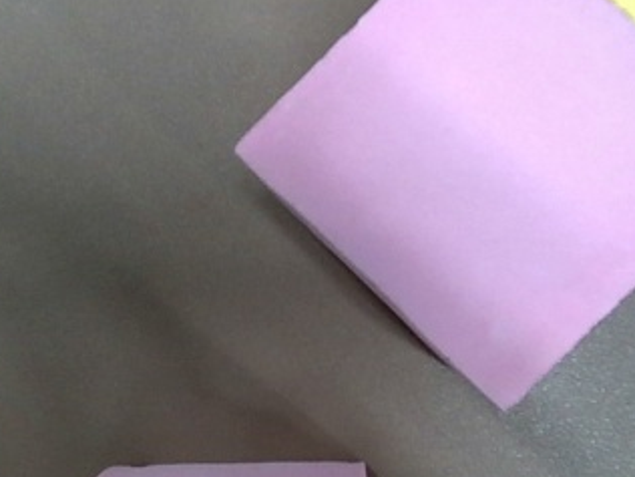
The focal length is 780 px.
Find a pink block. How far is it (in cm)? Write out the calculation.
Location: (497, 149)
Edges: (373, 286), (630, 20)
Apparent size = √((630 - 373)² + (286 - 20)²) = 370 px
Actual size ≈ 5.8 cm
Depth = focal length × actual size / apparent size = 780 × 5.8 / 370 = 12.2 cm
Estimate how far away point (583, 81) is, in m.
0.123
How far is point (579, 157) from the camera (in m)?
0.124
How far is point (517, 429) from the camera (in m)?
0.183
